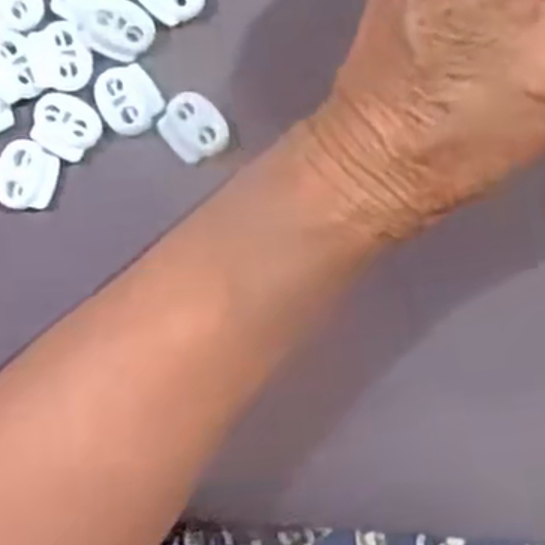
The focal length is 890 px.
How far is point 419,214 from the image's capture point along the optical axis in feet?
0.76

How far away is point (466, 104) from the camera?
209 mm

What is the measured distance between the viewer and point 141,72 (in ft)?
0.94

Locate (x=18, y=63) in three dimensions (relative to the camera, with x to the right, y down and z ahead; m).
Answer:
(-0.081, -0.068, 0.288)

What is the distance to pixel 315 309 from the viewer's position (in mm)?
244

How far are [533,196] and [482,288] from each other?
0.115 feet

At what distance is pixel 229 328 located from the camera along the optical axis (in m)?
0.24

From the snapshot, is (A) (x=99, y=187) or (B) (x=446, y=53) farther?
(A) (x=99, y=187)

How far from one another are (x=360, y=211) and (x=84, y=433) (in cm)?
9.5

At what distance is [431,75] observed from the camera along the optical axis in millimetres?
209

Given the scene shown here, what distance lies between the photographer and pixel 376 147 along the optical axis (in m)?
0.22

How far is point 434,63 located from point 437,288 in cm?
10.4

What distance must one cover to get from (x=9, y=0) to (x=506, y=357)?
0.20 metres

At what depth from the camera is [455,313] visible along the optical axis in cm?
29.5

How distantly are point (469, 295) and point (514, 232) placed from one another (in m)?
0.03

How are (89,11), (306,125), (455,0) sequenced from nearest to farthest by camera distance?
(455,0)
(306,125)
(89,11)

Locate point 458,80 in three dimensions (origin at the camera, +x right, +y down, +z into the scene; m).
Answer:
(0.045, -0.046, 0.208)

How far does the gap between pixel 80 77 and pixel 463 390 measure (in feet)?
0.54

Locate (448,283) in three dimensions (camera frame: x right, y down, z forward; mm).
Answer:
(59, 3, 293)

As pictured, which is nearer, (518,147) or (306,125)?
(518,147)

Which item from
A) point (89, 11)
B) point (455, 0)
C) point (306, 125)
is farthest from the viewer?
point (89, 11)

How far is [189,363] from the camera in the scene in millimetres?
239
